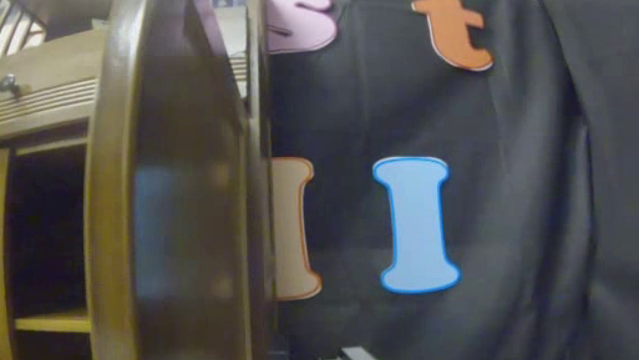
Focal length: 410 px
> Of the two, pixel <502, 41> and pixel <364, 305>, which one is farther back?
pixel <502, 41>
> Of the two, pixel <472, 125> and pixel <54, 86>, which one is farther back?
pixel <472, 125>
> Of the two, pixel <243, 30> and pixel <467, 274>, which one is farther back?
pixel <467, 274>
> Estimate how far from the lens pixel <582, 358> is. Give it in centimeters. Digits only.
66.4
